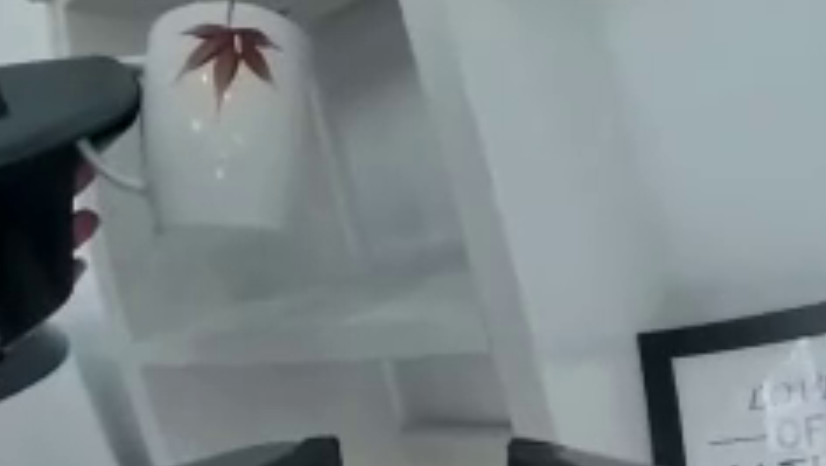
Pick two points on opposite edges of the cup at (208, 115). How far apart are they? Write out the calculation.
Physical size ≈ 6.8 cm
Edges: (144, 105), (306, 132)
Size in the image = sqrt((306 - 144)^2 + (132 - 105)^2) = 164 px
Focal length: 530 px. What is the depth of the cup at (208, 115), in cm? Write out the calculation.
Distance = focal length * physical size / size in the image = 530 * 6.8 / 164 = 22.0 cm
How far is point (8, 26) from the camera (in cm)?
107.8
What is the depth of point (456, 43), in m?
0.166
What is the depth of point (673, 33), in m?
0.345
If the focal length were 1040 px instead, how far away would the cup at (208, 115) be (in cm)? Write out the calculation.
Distance = focal length * physical size / size in the image = 1040 * 6.8 / 164 = 43.1 cm
